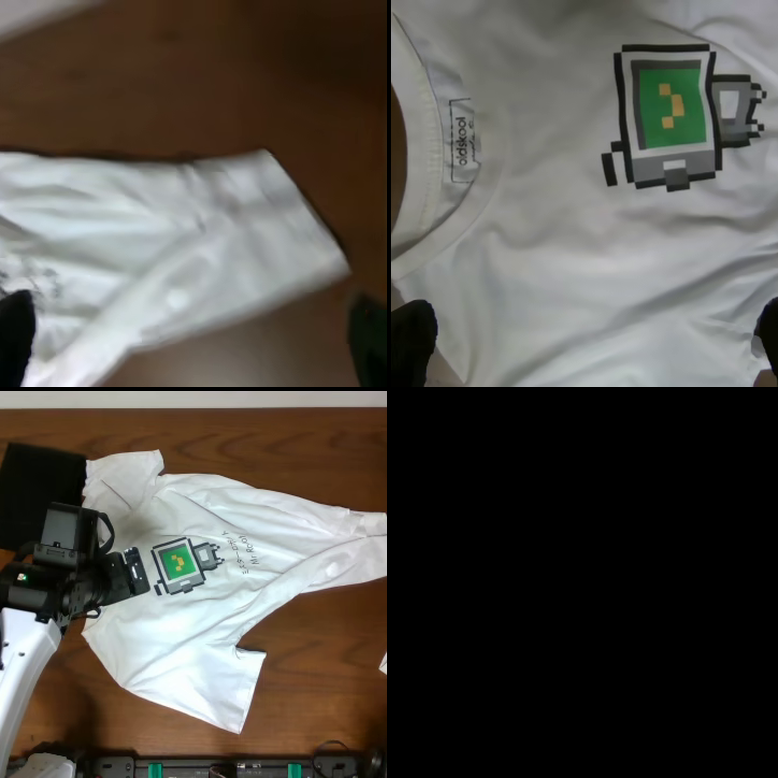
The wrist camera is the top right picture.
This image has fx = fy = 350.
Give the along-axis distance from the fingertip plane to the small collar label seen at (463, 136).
6.2 inches.

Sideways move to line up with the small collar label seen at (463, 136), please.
Left by 3.6 inches.

